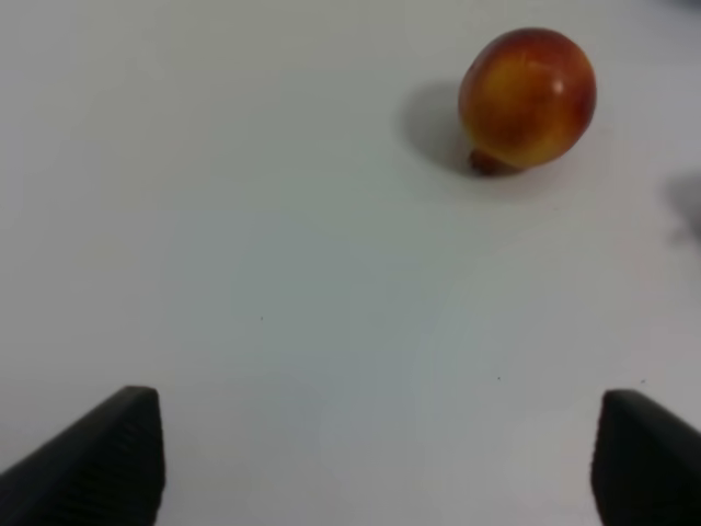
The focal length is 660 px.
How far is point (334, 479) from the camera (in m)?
0.32
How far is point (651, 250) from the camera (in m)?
0.39
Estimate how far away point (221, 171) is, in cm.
41.3
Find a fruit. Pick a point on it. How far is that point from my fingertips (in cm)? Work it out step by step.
Where the fingertips would meet: pixel (374, 428), depth: about 12.4 cm
Fruit: pixel (527, 103), depth: about 36.1 cm
Forward = object depth - fingertip depth = 36.1 - 12.4 = 23.7 cm
Right of the fingertips: about 8.9 cm
Down from the fingertips: about -11.8 cm
Total distance = sqrt(forward^2 + right^2 + down^2) = sqrt(23.7^2 + 8.9^2 + (-11.8)^2) = 27.9 cm
